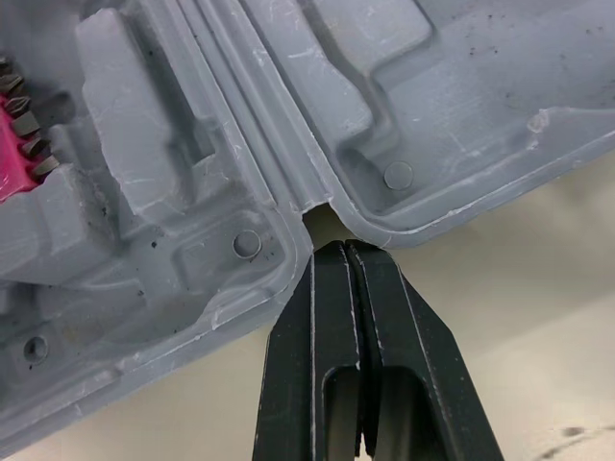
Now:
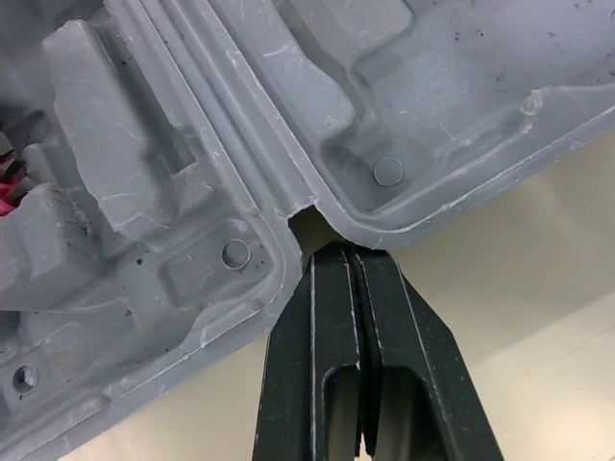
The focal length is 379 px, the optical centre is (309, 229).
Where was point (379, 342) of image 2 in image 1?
on the gripper
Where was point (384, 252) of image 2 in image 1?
on the gripper
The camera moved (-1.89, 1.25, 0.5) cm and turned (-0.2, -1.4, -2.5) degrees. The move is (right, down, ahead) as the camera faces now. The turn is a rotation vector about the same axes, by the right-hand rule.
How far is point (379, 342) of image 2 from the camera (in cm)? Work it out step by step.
In image 1: it moves with the camera, so can't triangulate
Depth ≈ 6.0 cm
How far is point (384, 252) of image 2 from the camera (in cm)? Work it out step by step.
In image 1: it moves with the camera, so can't triangulate
Depth ≈ 8.0 cm
